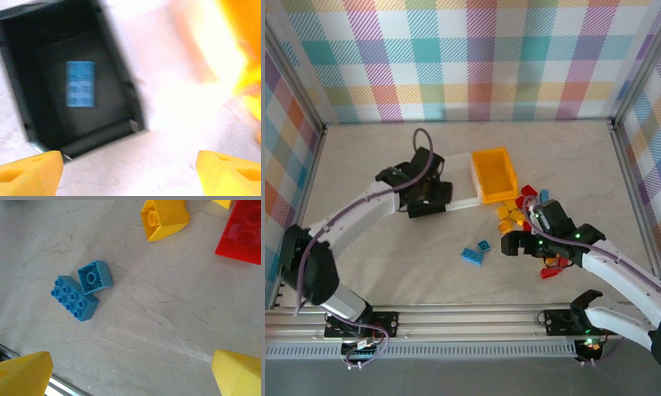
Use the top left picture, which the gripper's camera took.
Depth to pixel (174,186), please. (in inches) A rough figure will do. Approximately 9in.
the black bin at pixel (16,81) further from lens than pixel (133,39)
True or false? false
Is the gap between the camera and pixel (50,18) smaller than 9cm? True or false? false
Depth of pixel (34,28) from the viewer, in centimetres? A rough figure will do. Approximately 20cm.
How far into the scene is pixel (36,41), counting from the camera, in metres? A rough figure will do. That's 0.22m.
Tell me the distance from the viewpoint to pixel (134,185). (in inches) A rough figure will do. Somewhere near 9in.
